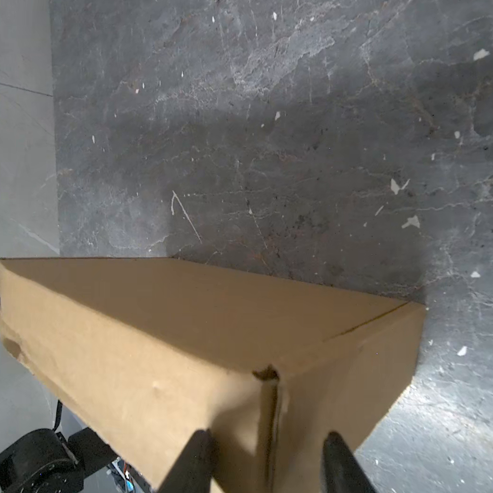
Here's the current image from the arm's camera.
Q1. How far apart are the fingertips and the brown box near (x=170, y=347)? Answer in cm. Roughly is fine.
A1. 4 cm

